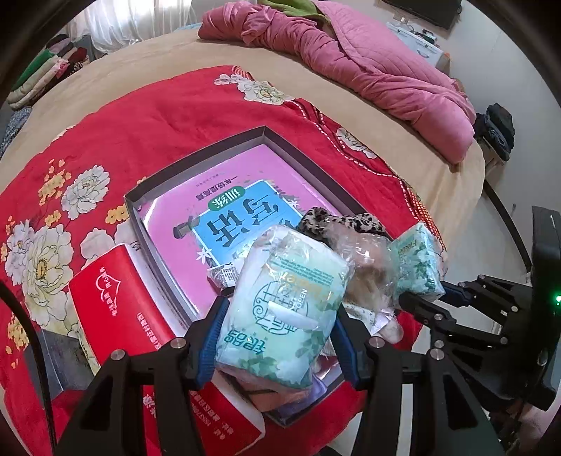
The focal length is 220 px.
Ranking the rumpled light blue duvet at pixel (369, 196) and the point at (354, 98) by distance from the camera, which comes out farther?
Not in this picture.
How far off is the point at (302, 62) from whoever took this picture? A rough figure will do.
22 inches.
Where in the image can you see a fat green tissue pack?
(284, 309)
